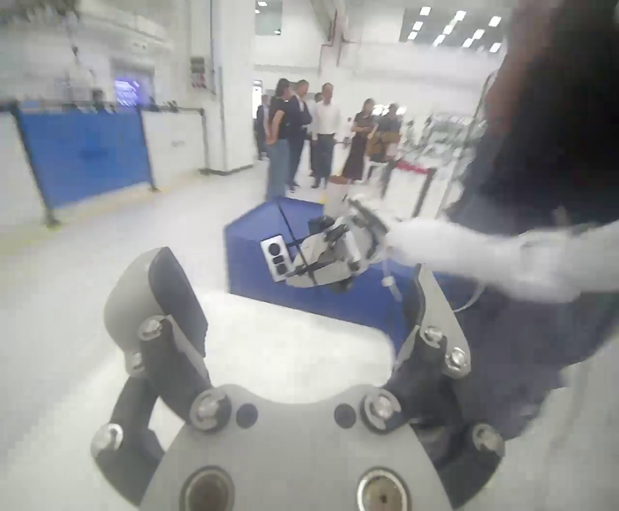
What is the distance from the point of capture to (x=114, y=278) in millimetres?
1683

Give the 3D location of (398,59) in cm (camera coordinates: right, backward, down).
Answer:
(221.1, -496.2, -441.4)

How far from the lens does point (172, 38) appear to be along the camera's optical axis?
338.2cm

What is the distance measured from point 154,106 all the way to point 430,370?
428.4 centimetres

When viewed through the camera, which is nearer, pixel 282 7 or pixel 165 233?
pixel 165 233

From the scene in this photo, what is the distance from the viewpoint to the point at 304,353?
52.5cm

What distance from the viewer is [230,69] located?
369.8cm

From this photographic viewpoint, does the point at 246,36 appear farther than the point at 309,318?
Yes

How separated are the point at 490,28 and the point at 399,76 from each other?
1941 millimetres

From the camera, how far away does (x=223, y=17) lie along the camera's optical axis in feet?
10.478

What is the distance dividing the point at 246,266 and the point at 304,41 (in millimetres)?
6703

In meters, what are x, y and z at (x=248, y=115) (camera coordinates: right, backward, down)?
(-1.029, -4.529, -2.782)

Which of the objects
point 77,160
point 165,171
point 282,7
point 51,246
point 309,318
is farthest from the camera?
point 282,7

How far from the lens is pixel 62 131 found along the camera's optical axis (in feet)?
7.076

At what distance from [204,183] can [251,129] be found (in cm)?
170.7

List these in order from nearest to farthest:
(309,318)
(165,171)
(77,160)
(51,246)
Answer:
(309,318) < (51,246) < (77,160) < (165,171)

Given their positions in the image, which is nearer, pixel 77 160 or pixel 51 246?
pixel 51 246

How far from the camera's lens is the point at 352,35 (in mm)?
5158

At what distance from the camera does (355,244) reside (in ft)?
0.896

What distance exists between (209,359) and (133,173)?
357.8cm

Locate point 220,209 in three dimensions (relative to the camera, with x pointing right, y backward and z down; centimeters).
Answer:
(-103.4, -299.1, -59.2)

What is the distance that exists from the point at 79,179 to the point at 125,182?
57.1 centimetres

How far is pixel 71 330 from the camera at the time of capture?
4.145 feet
